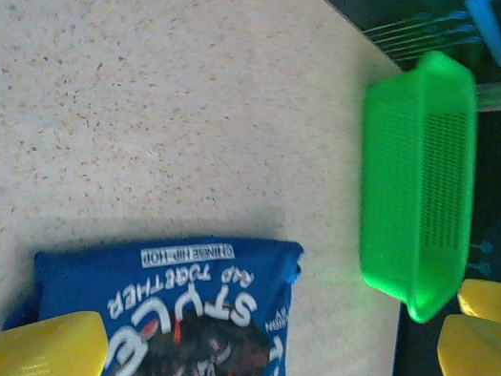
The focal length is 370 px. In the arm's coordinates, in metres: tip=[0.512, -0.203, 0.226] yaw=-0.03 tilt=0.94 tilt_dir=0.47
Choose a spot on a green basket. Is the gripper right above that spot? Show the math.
Green basket: pixel (420, 122)
Spot straight below the gripper: (13, 234)
Gap right in the picture ≈ 0.411 m
Gap up in the picture ≈ 0.097 m
Picture right, in the arm's axes = (cos(yaw), sin(yaw)) = (cos(-0.03), sin(-0.03)) = (1.000, -0.030)
Picture up, in the arm's axes = (-sin(yaw), cos(yaw)) = (0.030, 1.000)
Move = gap right · picture right + gap up · picture up = 0.411 · (1.000, -0.030) + 0.097 · (0.030, 1.000) = (0.414, 0.085) m
Target = tip + move = (0.512, -0.203) + (0.414, 0.085) = (0.926, -0.118) m
Distance to move = √(0.414² + 0.085²) = 0.423 m
Lined up (within 0.02 m)? 0.423 ≥ 0.02, so no
